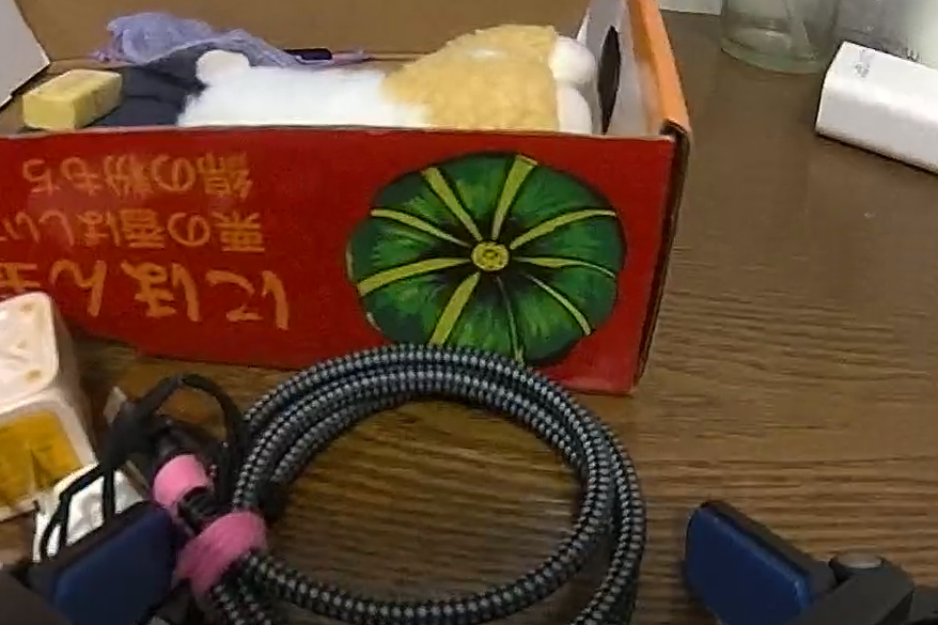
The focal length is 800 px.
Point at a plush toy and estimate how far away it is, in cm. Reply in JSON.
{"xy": [504, 75], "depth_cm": 20.2}
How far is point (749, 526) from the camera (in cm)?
11.9
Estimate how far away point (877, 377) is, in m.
0.195
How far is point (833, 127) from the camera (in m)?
0.300
